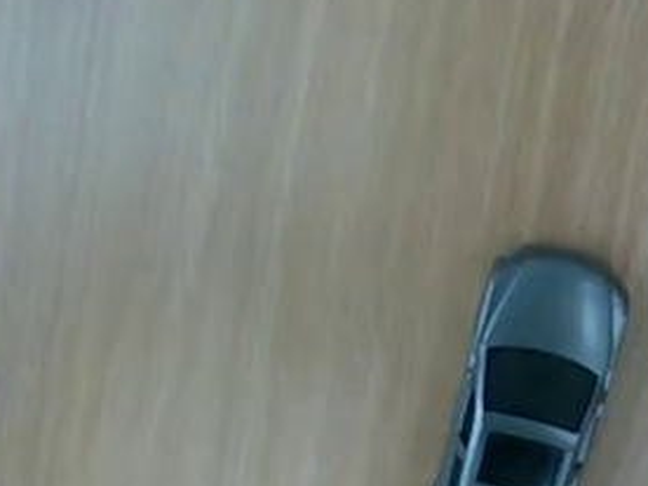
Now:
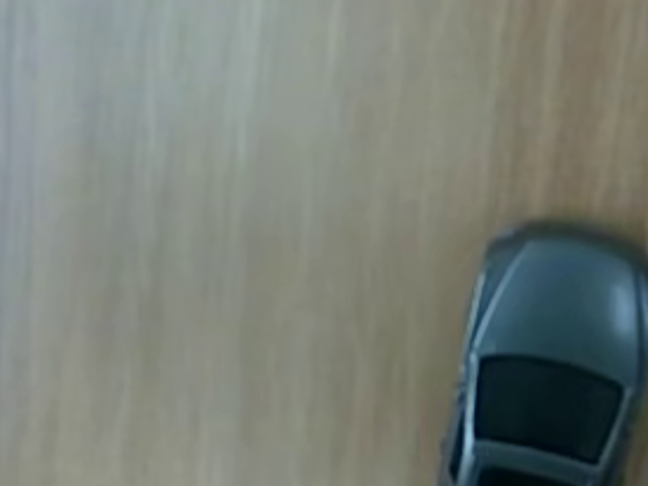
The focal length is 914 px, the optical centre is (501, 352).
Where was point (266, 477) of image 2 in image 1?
[287, 452]
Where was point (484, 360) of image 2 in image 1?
[491, 350]
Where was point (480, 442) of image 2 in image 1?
[487, 414]
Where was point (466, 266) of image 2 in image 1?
[468, 278]
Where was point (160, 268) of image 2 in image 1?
[207, 273]
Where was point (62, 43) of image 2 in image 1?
[134, 83]
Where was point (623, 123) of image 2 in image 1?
[597, 171]
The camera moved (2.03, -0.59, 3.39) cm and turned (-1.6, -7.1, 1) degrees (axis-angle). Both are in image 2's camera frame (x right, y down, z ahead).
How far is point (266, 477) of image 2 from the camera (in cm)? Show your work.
In image 1: (287, 452)
Lens distortion: small
Without the rotation = (287, 452) rotated by (1.6, 7.1, -1) degrees = (406, 427)
Shift in x = 406 - 266 = 140 px
Pixels from centre = 406 - 501 = -95 px
Depth = (focal length * move right - pixels from centre * move ahead) / shift = (914 * 2.03 - (-95) * 3.39) / 140 = (1855.42 - (-322.05)) / 140 = 2177.47 / 140 = 15.6 cm
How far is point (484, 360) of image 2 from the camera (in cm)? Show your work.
In image 1: (491, 350)
Lens distortion: small
Without the rotation = (491, 350) rotated by (1.6, 7.1, -1) degrees = (604, 324)
Shift in x = 604 - 484 = 120 px
Pixels from centre = 604 - 501 = 103 px
Depth = (focal length * move right - pixels from centre * move ahead) / shift = (914 * 2.03 - 103 * 3.39) / 120 = (1855.42 - 349.17) / 120 = 1506.25 / 120 = 12.6 cm
